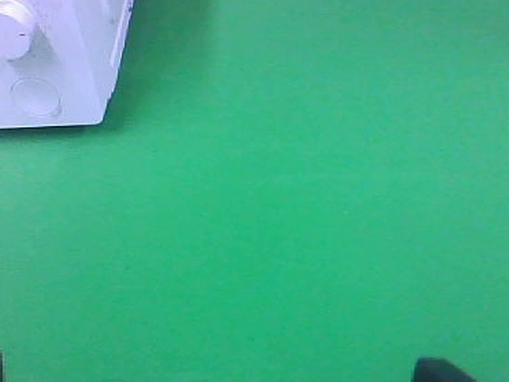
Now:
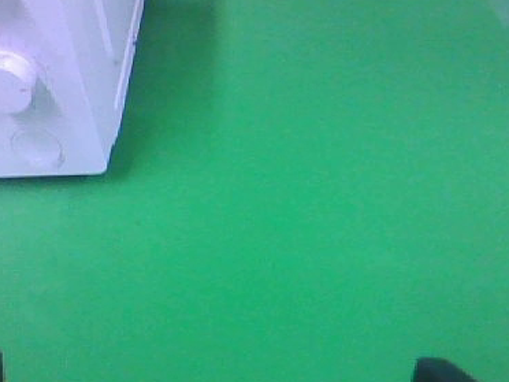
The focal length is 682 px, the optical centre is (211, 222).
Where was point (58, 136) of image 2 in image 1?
[56, 85]
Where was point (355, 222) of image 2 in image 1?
[341, 167]
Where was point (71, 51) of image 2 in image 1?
out of view
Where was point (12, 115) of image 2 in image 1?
[12, 63]
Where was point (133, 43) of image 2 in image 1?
[128, 9]
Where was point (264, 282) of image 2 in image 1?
[254, 221]
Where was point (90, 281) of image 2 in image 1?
[88, 222]
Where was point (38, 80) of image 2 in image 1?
[37, 27]
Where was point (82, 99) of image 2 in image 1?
[79, 46]
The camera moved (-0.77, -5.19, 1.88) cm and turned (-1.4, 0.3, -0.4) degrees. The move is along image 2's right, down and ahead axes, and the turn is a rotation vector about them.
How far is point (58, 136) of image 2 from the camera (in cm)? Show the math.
Same point in image 1: (56, 85)
Lens distortion: small
Without the rotation = (56, 85) rotated by (1.4, -0.3, 0.4) degrees = (52, 66)
Parallax in y = 66 - 136 = -70 px
Pixels from centre = 66 - 222 = -156 px
Depth = (focal length * move down - pixels from centre * move ahead) / parallax = (682 * (-5.19) - (-156) * 1.88) / (-70) = (-3539.58 - (-293.28)) / (-70) = -3246.3 / (-70) = 46.4 cm
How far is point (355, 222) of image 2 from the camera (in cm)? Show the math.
Same point in image 1: (341, 167)
Lens distortion: small
Without the rotation = (341, 167) rotated by (1.4, -0.3, 0.4) degrees = (338, 151)
Parallax in y = 151 - 222 = -71 px
Pixels from centre = 151 - 222 = -71 px
Depth = (focal length * move down - pixels from centre * move ahead) / parallax = (682 * (-5.19) - (-71) * 1.88) / (-71) = (-3539.58 - (-133.48)) / (-71) = -3406.1 / (-71) = 48.0 cm
